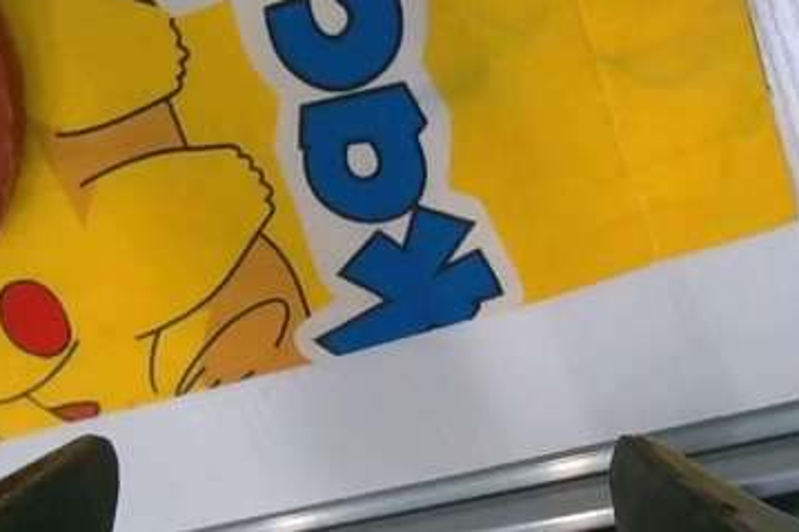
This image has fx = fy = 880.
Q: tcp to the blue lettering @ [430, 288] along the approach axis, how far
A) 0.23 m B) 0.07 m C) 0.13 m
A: C
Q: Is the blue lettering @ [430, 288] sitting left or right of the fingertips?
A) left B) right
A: B
